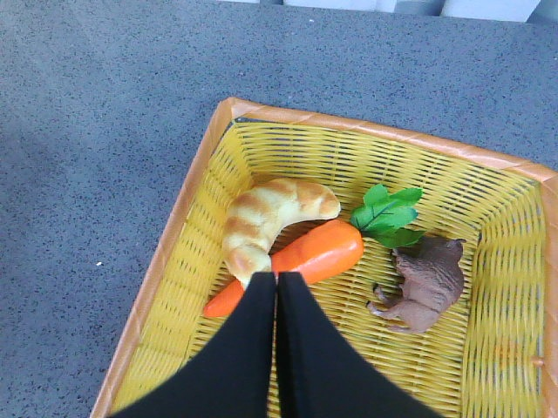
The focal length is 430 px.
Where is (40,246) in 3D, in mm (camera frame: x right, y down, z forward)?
(-213, 41, 379)

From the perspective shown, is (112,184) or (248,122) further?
(112,184)

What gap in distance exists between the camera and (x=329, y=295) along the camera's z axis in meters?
0.35

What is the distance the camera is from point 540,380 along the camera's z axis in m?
0.28

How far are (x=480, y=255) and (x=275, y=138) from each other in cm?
19.7

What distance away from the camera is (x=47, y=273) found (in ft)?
1.21

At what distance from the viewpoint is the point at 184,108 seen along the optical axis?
43.3 centimetres

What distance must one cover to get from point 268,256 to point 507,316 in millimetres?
181

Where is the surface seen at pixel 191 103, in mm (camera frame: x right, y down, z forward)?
(-93, -99, 436)

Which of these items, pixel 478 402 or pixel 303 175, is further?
pixel 303 175

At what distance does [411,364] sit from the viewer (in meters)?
0.33

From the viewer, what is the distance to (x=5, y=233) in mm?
384

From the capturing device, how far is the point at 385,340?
34.0 cm

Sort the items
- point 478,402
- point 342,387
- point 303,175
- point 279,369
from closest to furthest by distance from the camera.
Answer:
point 342,387 < point 279,369 < point 478,402 < point 303,175

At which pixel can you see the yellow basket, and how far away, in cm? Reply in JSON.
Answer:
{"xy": [175, 252], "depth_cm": 30.9}

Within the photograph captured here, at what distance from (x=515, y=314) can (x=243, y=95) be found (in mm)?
310

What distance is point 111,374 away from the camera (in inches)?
10.87

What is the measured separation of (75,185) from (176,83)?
0.14 meters
